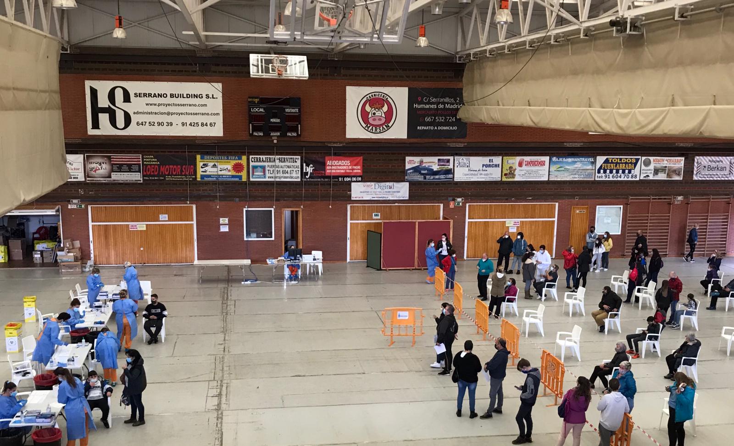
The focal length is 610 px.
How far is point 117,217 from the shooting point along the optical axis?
21.4 meters

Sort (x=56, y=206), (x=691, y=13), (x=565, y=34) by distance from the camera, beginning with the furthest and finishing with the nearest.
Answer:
(x=56, y=206), (x=565, y=34), (x=691, y=13)

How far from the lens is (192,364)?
1318cm

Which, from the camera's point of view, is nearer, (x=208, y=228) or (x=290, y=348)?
(x=290, y=348)

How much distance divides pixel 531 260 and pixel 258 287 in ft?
27.9

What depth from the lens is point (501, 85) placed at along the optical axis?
17.8 metres

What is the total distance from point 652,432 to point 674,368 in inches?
95.9

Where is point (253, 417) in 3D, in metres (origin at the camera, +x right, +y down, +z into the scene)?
(-2.03, 3.47, 10.88)

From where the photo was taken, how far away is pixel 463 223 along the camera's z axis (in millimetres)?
23203

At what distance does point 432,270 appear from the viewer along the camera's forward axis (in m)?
19.9

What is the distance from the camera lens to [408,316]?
1467 centimetres

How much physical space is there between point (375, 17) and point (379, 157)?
8.68 metres

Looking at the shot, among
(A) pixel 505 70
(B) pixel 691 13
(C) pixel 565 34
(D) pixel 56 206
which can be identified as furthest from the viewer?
(D) pixel 56 206

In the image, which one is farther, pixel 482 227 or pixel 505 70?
pixel 482 227

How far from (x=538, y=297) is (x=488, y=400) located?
24.4 ft

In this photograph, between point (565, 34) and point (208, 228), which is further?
point (208, 228)

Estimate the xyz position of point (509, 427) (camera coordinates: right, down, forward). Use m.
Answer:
(2.46, 3.54, 10.55)

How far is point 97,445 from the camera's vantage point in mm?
9805

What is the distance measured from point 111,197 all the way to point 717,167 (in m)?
23.2

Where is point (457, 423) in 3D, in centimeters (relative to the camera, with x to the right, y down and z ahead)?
(158, 352, 1070)

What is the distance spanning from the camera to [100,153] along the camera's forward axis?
20875mm

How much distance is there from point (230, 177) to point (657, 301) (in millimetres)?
14216

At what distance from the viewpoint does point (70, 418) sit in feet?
30.2
